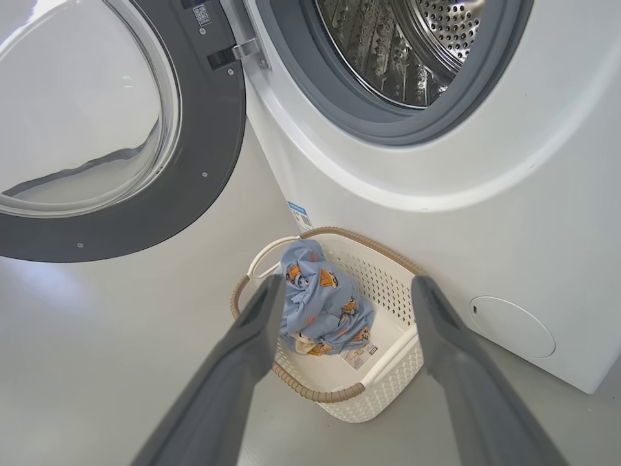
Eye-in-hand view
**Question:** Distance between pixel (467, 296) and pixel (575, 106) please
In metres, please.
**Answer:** I get 0.264 m.

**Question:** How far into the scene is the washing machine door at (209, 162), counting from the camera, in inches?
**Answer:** Estimated at 18.8 in.

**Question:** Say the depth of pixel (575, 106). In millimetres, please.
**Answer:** 193 mm from the camera.

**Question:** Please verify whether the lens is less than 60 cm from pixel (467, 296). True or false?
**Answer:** true

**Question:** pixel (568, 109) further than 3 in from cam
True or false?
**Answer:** true

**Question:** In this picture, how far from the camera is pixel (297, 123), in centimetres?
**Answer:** Somewhere near 48.2 cm.

